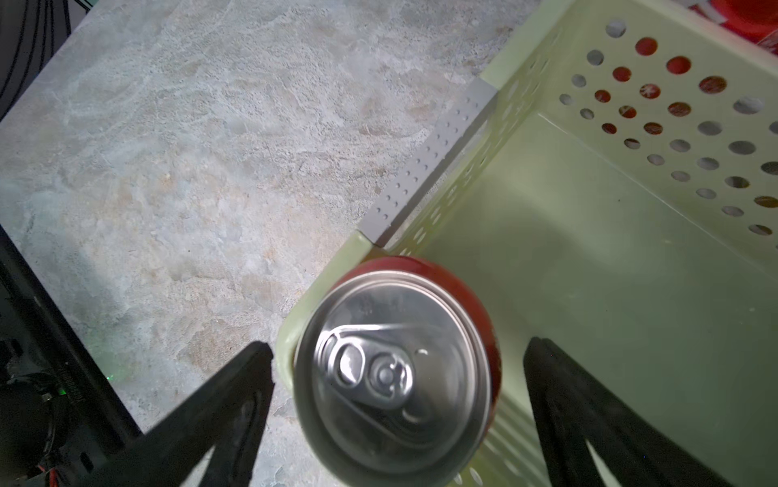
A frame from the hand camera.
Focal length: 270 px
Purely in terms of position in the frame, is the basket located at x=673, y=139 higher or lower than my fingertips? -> higher
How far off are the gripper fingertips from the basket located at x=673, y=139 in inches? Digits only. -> 7.2
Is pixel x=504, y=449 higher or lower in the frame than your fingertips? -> lower
